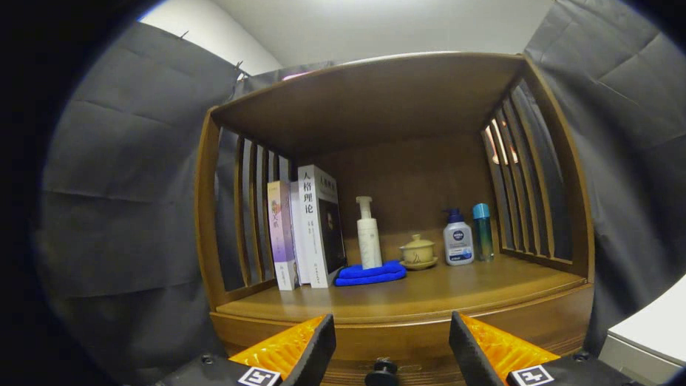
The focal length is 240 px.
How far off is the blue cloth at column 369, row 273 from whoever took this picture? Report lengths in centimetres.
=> 41.6 centimetres
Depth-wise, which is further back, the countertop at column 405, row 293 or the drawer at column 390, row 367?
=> The countertop
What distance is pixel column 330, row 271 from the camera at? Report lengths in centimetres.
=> 44.6 centimetres
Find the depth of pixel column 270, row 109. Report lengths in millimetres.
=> 421 millimetres
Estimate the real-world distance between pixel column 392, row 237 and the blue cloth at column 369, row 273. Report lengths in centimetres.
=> 18.4 centimetres
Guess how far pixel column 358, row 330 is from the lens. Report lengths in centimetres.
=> 22.3 centimetres
